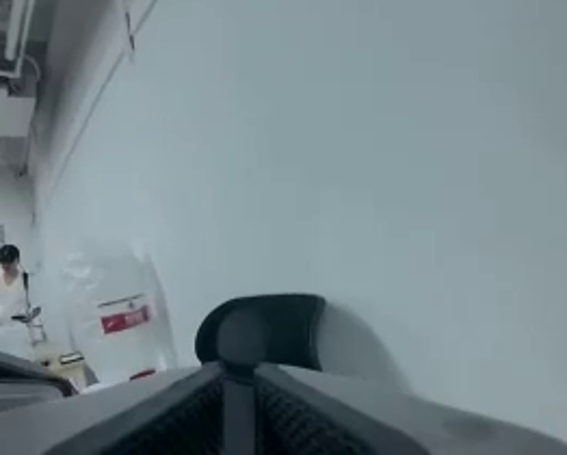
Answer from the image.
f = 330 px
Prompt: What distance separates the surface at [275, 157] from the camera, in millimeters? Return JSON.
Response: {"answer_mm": 682}

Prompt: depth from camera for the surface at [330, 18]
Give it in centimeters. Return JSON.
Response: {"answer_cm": 54.2}

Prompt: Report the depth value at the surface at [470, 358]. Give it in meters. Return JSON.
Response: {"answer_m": 0.450}

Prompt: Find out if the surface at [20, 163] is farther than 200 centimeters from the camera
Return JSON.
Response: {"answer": true}

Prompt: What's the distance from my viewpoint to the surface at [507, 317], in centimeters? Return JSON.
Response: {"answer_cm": 41.3}

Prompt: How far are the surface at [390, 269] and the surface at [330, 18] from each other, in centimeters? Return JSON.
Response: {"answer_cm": 45.7}

